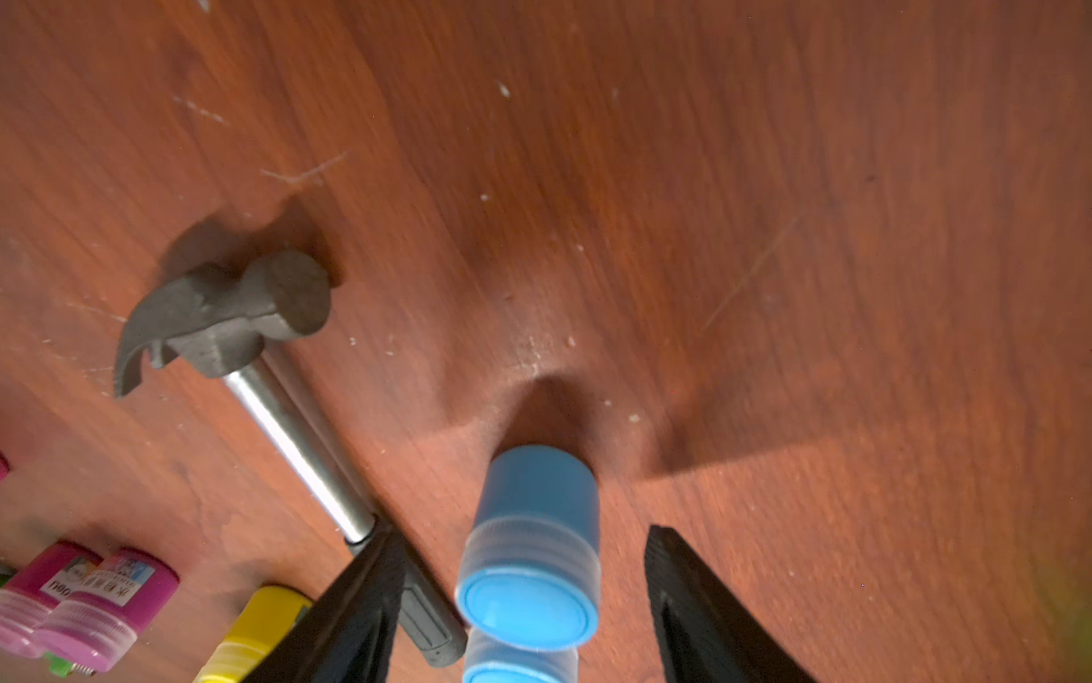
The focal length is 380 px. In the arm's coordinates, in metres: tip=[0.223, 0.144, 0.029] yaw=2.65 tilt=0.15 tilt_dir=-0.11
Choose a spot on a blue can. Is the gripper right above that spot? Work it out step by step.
Blue can: pixel (534, 533)
Where the gripper would land: (529, 553)
Error right in the picture: about 0.002 m
Error up in the picture: about 0.016 m
Picture right, in the arm's axes = (cos(yaw), sin(yaw)) = (cos(2.65), sin(2.65)) = (-0.882, 0.472)
Picture up, in the arm's axes = (-sin(yaw), cos(yaw)) = (-0.472, -0.882)
Move = error right * picture right + error up * picture up = 0.002 * (-0.882, 0.472) + 0.016 * (-0.472, -0.882) = (-0.009, -0.013) m
Goal = tip + move = (0.223, 0.144) + (-0.009, -0.013) = (0.214, 0.131) m
Distance to move = sqrt((-0.009)^2 + (-0.013)^2) = 0.016 m
Lined up (within 0.02 m)? 0.016 < 0.02, so yes
